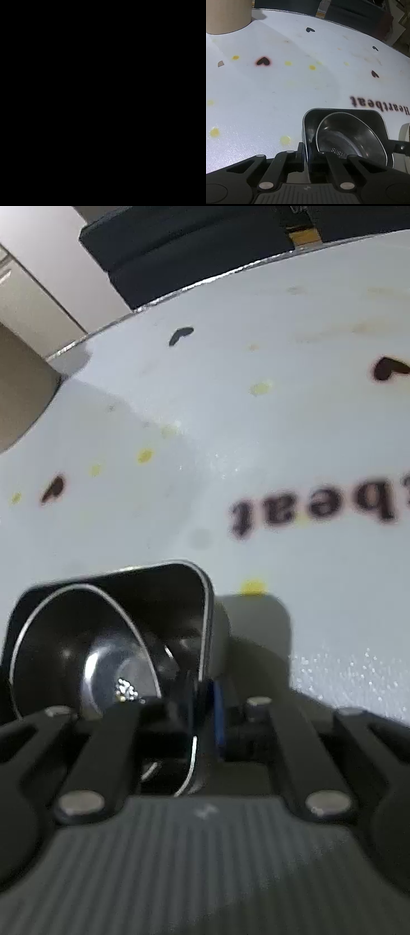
the white table near [270, 89] range from camera: 0.227 m.
direct distance the word Heartbeat near [380, 106]–the white table near [270, 89]: 0.243 m.
depth of the square steel dish near [346, 112]: 0.170 m.
deeper of point [257, 161] and the word Heartbeat near [380, 106]: The word Heartbeat near [380, 106].
closer to camera (the tilted round steel bowl near [346, 136] vs point [330, 37]): The tilted round steel bowl near [346, 136].
point [337, 44] depth estimate: 0.366 m.
camera depth of point [221, 150]: 0.155 m.
point [312, 126] camera range: 0.156 m.
